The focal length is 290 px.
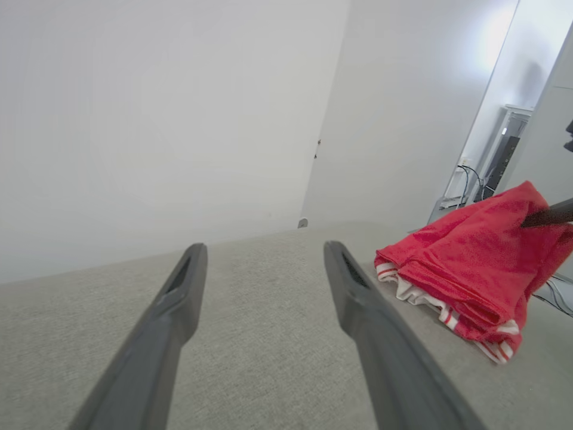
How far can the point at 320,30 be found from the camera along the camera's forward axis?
1.909 feet

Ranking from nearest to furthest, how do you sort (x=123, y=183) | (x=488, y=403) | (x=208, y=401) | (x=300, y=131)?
(x=208, y=401)
(x=488, y=403)
(x=123, y=183)
(x=300, y=131)

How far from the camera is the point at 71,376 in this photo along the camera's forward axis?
19.5 centimetres

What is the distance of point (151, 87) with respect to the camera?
413 millimetres

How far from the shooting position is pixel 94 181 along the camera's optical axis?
0.41m

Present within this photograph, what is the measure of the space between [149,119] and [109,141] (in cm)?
6.7

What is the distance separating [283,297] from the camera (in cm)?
31.6

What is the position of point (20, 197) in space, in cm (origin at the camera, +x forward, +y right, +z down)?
(35.9, -35.3, -2.2)

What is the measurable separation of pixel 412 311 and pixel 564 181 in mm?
1396

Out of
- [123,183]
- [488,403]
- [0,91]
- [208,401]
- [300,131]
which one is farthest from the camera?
[300,131]

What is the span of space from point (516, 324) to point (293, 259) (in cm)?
25.1

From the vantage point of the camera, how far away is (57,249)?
1.354ft

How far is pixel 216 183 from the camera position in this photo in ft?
1.84

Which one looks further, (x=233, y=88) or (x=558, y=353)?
(x=233, y=88)

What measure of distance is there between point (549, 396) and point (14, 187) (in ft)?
2.07

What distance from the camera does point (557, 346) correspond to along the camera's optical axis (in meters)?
0.33

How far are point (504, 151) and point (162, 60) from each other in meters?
2.36

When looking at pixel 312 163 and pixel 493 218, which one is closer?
pixel 493 218

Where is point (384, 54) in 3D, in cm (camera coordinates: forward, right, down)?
(73.3, 24.7, -40.6)

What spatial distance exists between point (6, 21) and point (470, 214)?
1.959ft

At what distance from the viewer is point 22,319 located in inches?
9.18

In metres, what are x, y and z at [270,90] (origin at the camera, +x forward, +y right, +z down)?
(0.558, -0.031, -0.242)

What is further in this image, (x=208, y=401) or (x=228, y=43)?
(x=228, y=43)
